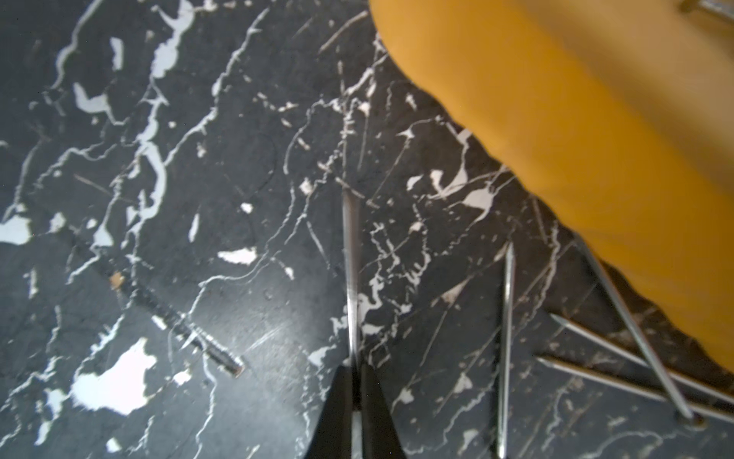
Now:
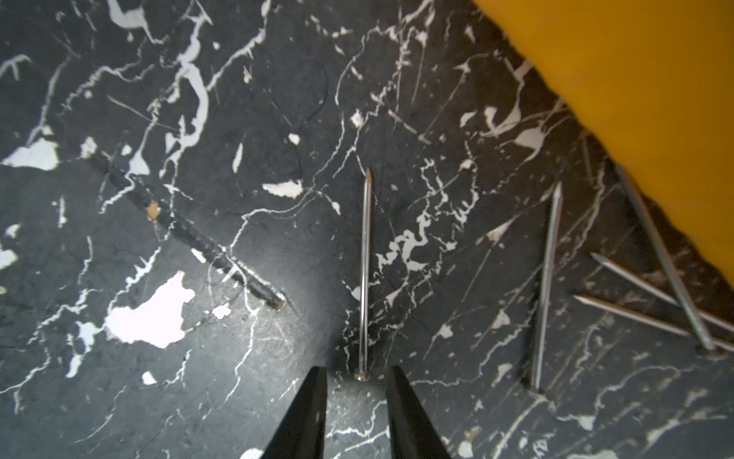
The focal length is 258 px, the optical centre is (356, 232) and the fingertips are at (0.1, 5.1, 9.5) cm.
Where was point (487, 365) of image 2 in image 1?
[452, 431]
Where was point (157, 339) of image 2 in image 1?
[121, 405]
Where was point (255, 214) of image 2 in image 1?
[212, 281]
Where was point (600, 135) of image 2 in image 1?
[543, 201]
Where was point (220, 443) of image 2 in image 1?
out of view
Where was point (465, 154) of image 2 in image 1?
[413, 217]
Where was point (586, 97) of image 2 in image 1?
[521, 168]
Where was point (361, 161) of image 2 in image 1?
[312, 227]
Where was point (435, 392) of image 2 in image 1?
out of view
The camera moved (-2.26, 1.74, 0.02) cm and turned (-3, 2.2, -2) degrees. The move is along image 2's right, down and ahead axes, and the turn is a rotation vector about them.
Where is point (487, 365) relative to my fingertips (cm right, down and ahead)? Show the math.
In image 1: (452, 431)
Lens distortion: small
With the camera's turn undone = (452, 431) rotated by (3, -2.2, 2) degrees = (431, 411)
Shift in x = 431 - 487 = -56 px
Pixels from centre = 431 - 356 = 75 px
Depth = (focal length × move right - pixels from centre × move ahead) / shift = (258 × (-2.26) - 75 × 0.02) / (-56) = (-583.08 - 1.5) / (-56) = -584.58 / (-56) = 10.4 cm
Right of the camera ≈ 5.3 cm
Down from the camera ≈ 5.0 cm
Offset = (right, down, depth) - fingertips = (5.3, 5.0, 10.4) - (0.1, 5.1, 9.5) = (5.2, -0.1, 0.9) cm
Between the fingers? no
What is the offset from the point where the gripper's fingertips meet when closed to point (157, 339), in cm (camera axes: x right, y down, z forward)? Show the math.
In image 1: (121, 405)
Lens distortion: small
With the camera's turn undone = (121, 405) rotated by (3, -2.2, 2) degrees = (105, 384)
Shift in x = 105 - 157 = -52 px
Pixels from centre = 105 - 356 = -251 px
Depth = (focal length × move right - pixels from centre × move ahead) / shift = (258 × (-2.26) - (-251) × 0.02) / (-52) = (-583.08 - (-5.02)) / (-52) = -578.06 / (-52) = 11.1 cm
Right of the camera ≈ -8.6 cm
Down from the camera ≈ 4.3 cm
Offset = (right, down, depth) - fingertips = (-8.6, 4.3, 11.1) - (0.1, 5.1, 9.5) = (-8.7, -0.8, 1.6) cm
Between the fingers? no
